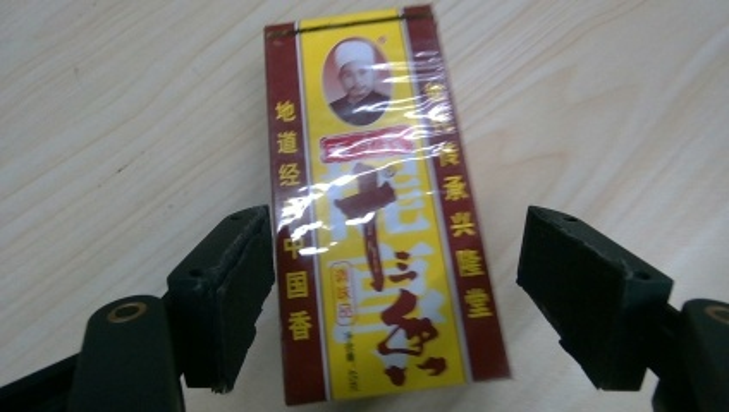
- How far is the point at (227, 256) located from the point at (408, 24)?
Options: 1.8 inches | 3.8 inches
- 3.8 inches
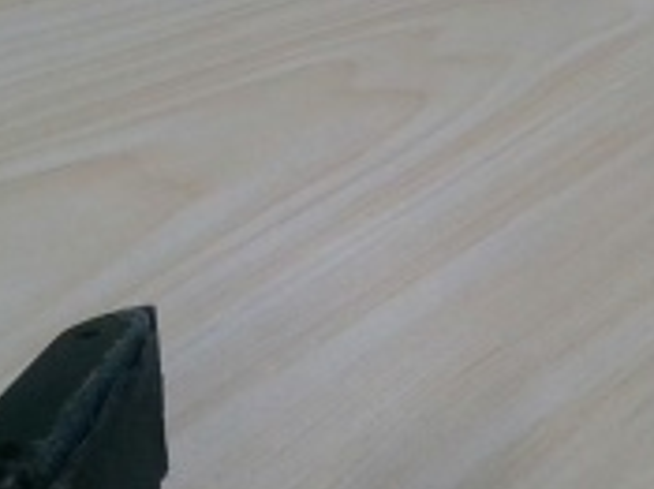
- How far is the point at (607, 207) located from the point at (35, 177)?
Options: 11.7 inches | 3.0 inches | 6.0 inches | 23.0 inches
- 6.0 inches
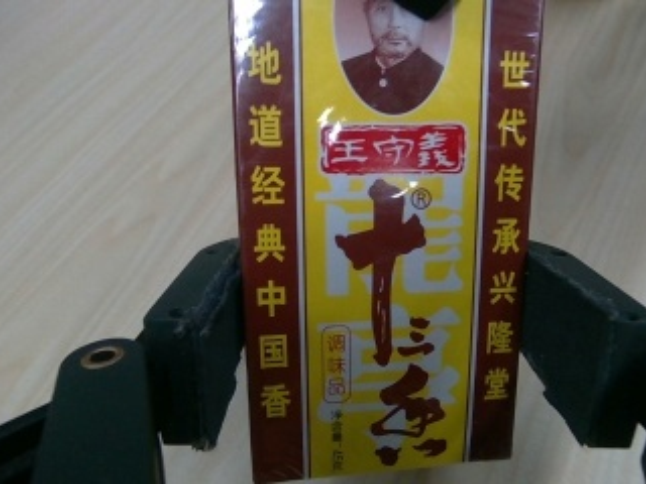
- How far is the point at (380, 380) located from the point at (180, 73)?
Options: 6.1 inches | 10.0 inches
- 10.0 inches
